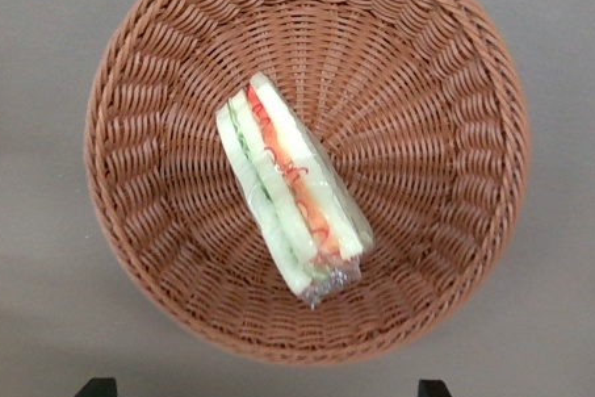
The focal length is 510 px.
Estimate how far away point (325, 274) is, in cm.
27.7
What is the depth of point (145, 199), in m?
0.37
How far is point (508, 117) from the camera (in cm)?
31.6
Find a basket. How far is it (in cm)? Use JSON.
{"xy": [149, 59], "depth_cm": 33.6}
